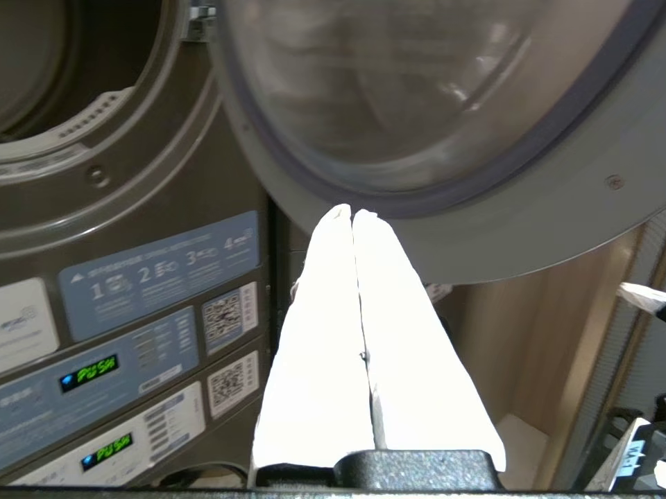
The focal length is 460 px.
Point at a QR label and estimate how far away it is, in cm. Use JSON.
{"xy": [234, 382], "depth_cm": 76.6}
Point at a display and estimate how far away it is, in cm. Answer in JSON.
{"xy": [104, 366], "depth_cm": 56.5}
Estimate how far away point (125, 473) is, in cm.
64.6
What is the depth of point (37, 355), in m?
0.500
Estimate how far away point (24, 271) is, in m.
0.464
